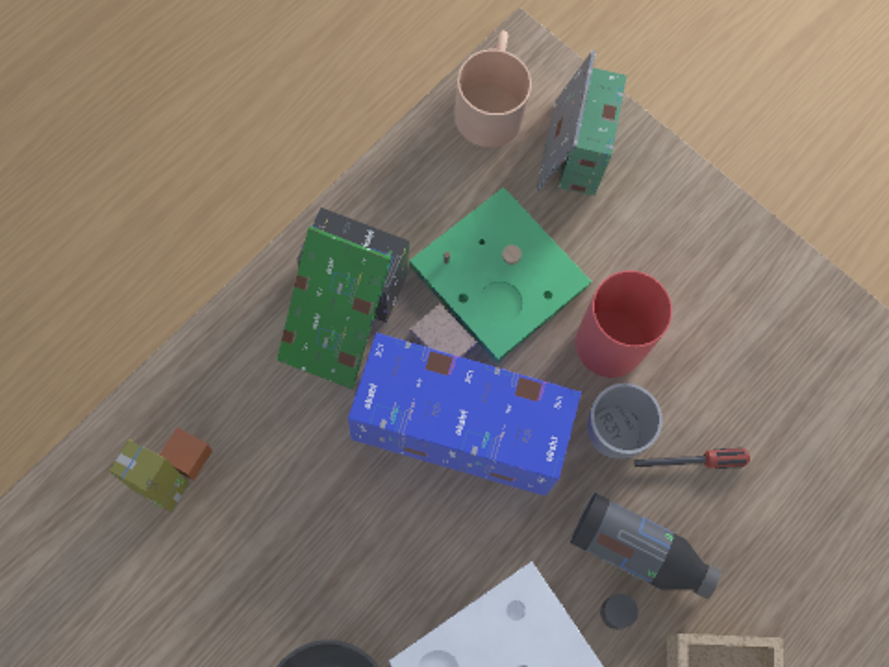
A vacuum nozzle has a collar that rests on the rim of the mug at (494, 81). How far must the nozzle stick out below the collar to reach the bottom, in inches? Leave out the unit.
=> 3
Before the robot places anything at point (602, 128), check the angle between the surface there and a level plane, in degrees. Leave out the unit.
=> 0
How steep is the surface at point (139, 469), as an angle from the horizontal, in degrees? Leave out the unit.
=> 0
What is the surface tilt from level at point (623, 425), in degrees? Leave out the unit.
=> 1
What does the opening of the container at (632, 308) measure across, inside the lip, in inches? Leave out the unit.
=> 3
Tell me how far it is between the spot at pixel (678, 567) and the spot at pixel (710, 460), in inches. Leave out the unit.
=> 5
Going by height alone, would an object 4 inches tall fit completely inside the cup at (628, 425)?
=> No
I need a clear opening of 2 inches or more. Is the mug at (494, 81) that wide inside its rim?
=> Yes
